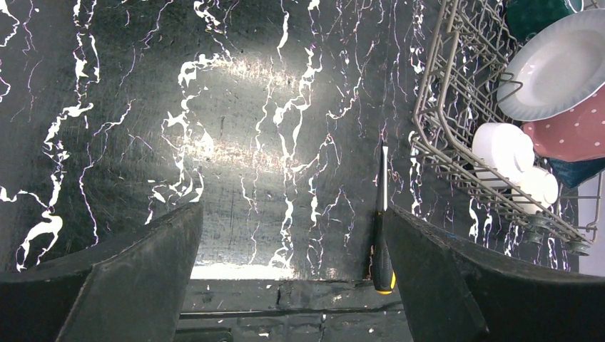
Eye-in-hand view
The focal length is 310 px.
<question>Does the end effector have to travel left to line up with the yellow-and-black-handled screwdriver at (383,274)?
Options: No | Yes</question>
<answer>No</answer>
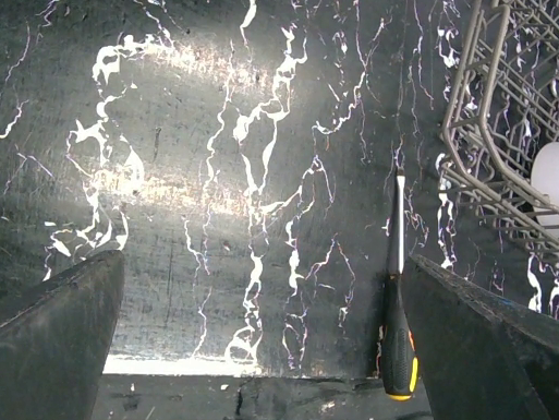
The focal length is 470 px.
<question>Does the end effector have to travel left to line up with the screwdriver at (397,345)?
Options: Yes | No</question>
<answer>No</answer>
